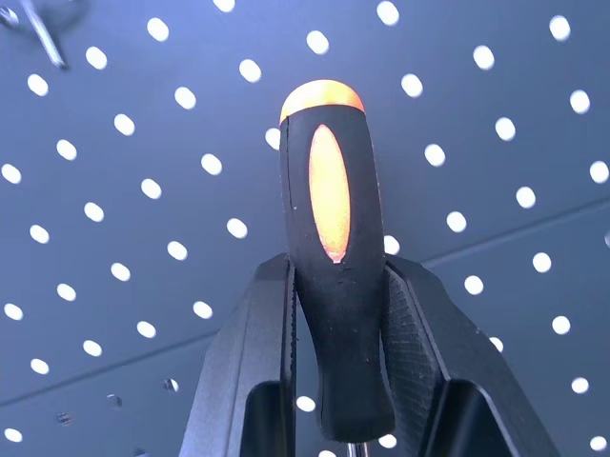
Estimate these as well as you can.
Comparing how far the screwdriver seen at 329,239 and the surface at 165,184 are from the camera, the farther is the surface at 165,184.
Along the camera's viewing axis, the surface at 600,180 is 5 inches out.
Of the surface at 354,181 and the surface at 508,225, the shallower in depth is the surface at 354,181.
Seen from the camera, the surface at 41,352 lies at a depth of 6 inches.
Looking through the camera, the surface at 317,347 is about 3 inches away.
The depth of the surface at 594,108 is 5 inches.
